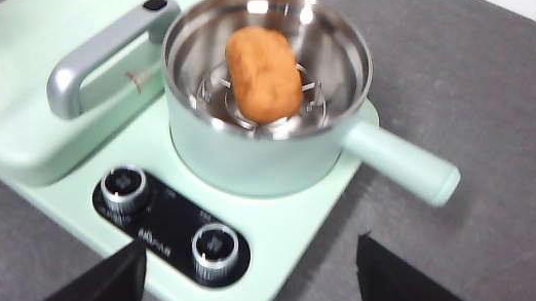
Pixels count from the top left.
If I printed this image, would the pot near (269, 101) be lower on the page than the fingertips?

No.

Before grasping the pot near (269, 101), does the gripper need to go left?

no

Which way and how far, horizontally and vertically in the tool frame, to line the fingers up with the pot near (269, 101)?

Right: 0.5 in / down: 0.9 in.

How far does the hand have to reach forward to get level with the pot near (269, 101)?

Approximately 8.6 in.

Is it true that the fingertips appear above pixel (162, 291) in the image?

Yes.

